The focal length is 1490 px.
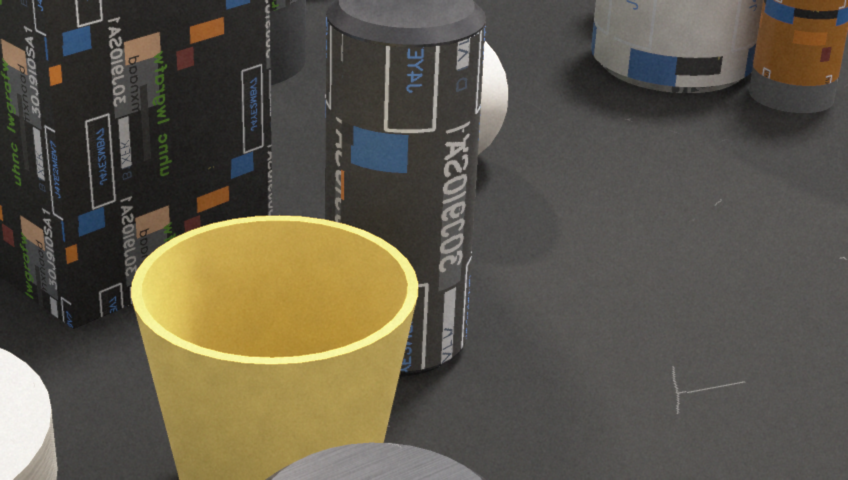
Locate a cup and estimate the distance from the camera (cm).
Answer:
[272,314], 48.3 cm

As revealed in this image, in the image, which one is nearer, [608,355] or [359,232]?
[359,232]

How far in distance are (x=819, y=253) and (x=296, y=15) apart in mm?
292

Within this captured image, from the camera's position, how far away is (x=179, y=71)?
0.546 meters

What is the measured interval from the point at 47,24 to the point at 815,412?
0.978ft

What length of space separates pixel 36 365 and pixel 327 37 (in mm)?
162

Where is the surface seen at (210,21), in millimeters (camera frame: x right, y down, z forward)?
(-79, -80, 547)

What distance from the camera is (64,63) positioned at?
50.8cm

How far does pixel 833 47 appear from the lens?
74.1 centimetres

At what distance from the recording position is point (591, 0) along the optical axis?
34.96 inches

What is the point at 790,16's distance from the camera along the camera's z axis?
2.408 ft

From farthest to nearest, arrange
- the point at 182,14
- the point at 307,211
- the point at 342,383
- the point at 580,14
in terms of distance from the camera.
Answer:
the point at 580,14, the point at 307,211, the point at 182,14, the point at 342,383

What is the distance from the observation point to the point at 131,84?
0.532 metres

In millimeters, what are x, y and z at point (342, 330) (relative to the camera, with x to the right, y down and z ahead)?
(-26, 29, 479)

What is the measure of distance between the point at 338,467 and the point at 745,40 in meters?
0.540

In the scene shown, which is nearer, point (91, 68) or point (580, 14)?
point (91, 68)

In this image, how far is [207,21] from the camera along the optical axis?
1.792ft

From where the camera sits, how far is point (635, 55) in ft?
2.508
